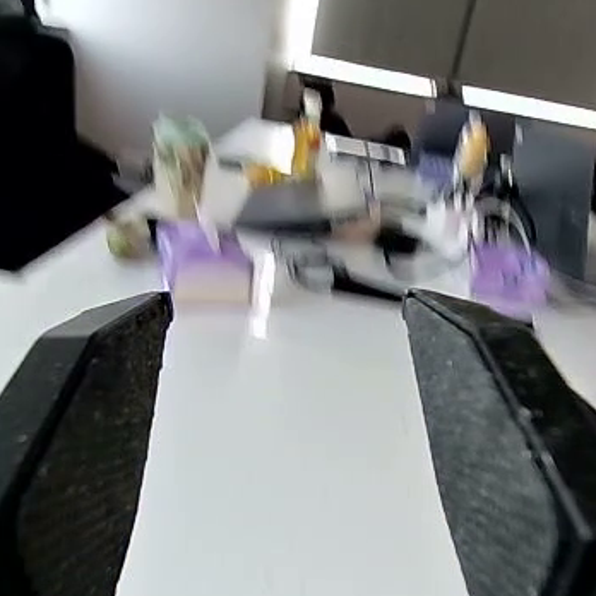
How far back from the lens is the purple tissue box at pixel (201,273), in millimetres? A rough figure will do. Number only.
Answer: 580
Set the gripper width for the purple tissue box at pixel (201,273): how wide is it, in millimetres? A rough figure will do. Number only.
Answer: 105
